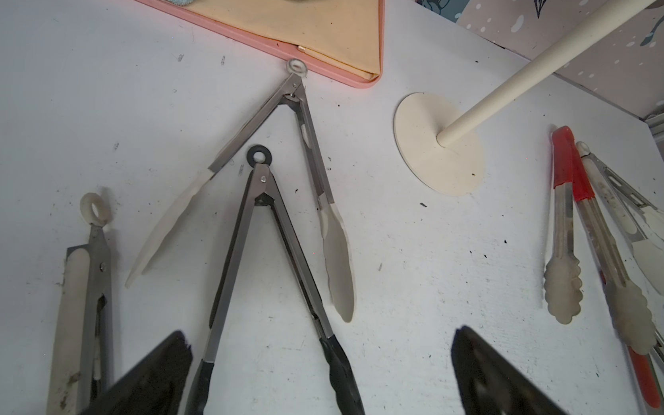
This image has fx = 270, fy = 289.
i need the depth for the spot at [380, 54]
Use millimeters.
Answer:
approx. 339 millimeters
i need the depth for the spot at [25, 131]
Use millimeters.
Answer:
approx. 183 millimeters
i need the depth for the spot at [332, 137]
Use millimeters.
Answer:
approx. 292 millimeters
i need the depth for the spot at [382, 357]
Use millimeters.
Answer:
approx. 243 millimeters
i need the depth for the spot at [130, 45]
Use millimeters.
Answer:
approx. 231 millimeters
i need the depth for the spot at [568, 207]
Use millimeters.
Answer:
approx. 377 millimeters
